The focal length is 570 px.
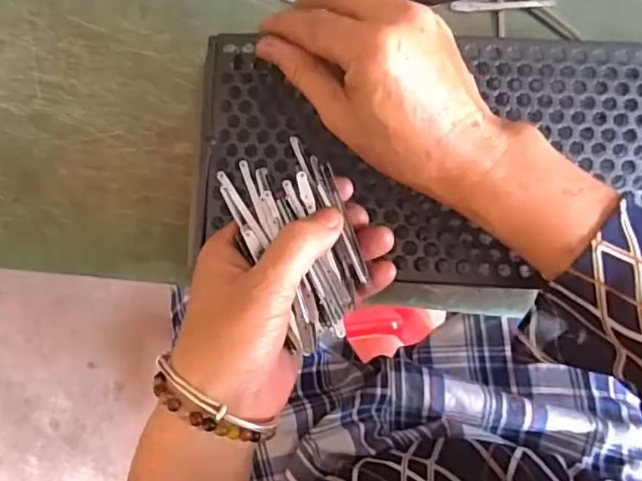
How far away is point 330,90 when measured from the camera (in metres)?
0.286

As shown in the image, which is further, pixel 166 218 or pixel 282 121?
pixel 166 218

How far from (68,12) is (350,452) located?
14.90 inches

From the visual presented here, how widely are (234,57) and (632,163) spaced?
23.5 cm

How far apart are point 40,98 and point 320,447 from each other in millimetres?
326

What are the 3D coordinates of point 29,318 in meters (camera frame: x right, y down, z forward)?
(-0.525, 0.141, 0.956)

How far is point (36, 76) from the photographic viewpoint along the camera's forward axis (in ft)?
1.256

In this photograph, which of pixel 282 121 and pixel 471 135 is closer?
pixel 471 135

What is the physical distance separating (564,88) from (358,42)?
15.0 centimetres

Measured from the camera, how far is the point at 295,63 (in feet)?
0.952

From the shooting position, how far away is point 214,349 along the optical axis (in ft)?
0.796

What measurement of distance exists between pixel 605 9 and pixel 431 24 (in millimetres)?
250

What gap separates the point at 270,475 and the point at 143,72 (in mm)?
308

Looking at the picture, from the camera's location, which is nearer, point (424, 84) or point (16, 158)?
point (424, 84)

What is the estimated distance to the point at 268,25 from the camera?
291 mm

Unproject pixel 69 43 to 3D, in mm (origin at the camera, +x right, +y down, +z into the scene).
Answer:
(-182, -143, 386)

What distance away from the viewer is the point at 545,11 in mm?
427

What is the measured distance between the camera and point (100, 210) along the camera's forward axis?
0.388 metres

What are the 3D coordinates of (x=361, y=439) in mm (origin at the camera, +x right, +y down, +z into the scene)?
(27, 146, 429)

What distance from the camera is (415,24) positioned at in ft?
0.837

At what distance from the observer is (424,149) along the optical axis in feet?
0.892

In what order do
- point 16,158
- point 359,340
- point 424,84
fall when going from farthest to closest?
point 359,340 > point 16,158 > point 424,84

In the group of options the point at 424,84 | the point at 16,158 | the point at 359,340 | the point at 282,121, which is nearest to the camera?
the point at 424,84
